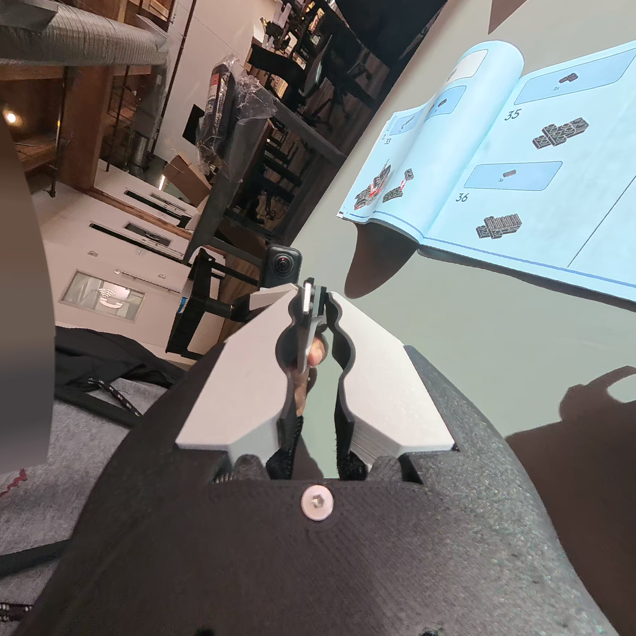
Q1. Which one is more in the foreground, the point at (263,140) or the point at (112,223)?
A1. point at (263,140)

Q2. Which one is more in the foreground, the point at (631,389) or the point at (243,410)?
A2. point at (243,410)

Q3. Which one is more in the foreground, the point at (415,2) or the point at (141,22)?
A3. point at (415,2)

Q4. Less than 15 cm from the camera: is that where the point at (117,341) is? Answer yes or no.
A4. No.

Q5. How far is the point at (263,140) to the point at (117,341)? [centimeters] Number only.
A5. 214.3

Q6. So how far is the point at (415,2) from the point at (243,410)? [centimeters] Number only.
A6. 135.2

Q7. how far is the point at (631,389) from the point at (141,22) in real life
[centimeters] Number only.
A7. 735.0

